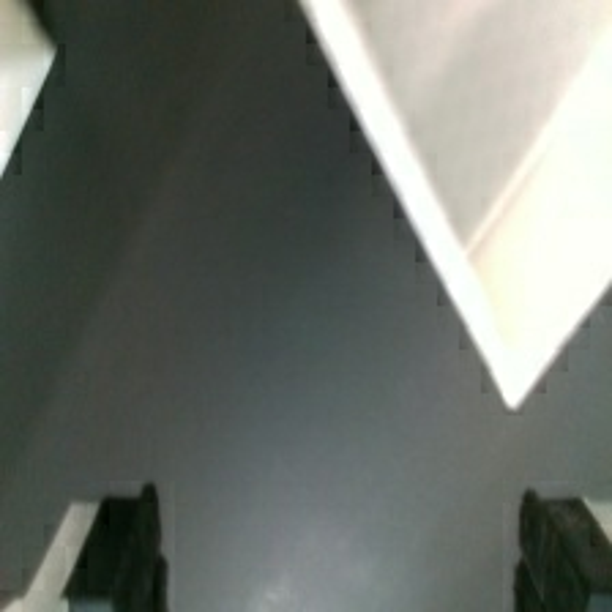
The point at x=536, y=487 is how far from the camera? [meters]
0.152 m.

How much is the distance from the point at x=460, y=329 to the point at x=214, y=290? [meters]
0.078 m.

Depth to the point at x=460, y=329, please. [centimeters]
13.9 cm.

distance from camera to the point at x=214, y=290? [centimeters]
13.4 cm.

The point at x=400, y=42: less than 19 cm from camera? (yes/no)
Yes.

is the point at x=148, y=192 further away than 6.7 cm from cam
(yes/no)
Yes.

